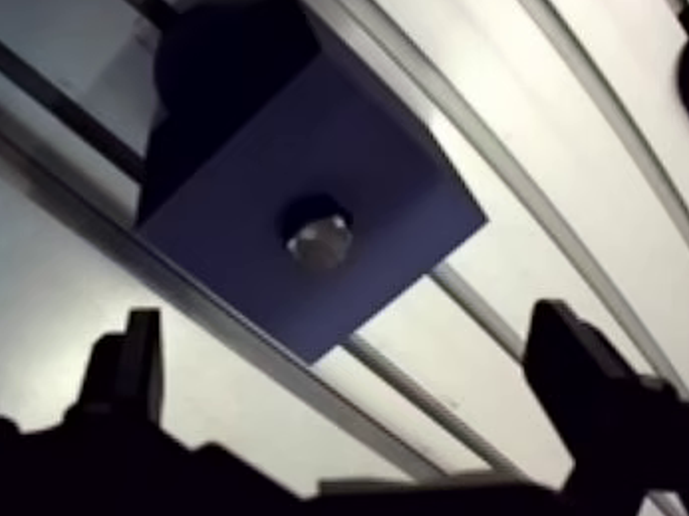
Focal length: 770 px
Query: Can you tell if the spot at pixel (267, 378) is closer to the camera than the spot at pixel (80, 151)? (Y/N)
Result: N.
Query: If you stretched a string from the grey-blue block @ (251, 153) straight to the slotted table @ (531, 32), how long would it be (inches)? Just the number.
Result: 5.1
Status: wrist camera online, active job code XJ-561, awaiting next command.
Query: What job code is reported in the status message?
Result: The reported job code is XJ-561.
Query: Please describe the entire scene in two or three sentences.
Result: A dark blue block with a round, shiny metallic feature in its face rests on a pale metal surface crossed by long parallel grooves. Two black gripper fingers reach into view from the bottom of the picture. Another dark shape is partly visible at the right edge.
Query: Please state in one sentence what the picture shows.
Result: The picture shows a dark blue block on a grooved metal surface, viewed from above a pair of black gripper fingers.
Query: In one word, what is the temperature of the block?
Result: Unknown
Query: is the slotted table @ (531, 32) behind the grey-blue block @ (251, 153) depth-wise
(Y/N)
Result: Y.
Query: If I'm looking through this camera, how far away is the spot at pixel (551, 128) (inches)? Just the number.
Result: 11.5
